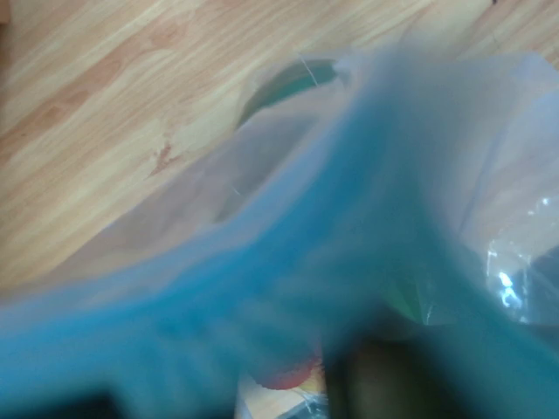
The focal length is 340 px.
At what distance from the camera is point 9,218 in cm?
22.1

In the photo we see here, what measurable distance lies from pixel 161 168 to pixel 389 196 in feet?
0.492

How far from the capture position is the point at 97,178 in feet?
0.715

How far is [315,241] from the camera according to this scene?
8.97 inches

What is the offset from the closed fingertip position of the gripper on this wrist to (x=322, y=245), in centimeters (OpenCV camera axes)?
(2.6, 0.2, 7.9)

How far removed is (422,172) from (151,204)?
17.8 centimetres

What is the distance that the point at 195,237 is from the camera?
225 mm

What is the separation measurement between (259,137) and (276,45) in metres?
0.056

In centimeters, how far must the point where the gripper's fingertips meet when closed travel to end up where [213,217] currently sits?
8.9

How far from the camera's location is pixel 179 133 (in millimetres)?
214

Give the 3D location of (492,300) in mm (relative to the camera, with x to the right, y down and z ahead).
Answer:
(150, 64, 244)

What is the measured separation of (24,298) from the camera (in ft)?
0.753

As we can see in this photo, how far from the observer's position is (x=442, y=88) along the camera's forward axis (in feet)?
0.698

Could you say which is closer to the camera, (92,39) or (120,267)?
(92,39)

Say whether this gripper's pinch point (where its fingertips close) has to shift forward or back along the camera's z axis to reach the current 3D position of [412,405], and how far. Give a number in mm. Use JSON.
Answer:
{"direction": "back", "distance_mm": 104}

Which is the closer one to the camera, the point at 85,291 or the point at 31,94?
the point at 31,94

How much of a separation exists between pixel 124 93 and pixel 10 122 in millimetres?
73

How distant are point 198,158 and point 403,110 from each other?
134 millimetres

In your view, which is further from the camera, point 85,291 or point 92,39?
point 85,291

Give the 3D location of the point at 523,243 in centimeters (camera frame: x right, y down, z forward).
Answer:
(16.3, 2.2, 23.1)

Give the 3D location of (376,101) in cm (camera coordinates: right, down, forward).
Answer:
(5.7, -6.9, 21.3)

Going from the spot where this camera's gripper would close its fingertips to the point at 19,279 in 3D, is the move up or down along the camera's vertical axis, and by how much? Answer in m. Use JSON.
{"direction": "down", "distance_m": 0.026}

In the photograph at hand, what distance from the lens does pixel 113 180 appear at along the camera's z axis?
21.8 cm

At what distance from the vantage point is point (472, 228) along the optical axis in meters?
0.229

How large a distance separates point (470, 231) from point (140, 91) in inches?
9.18
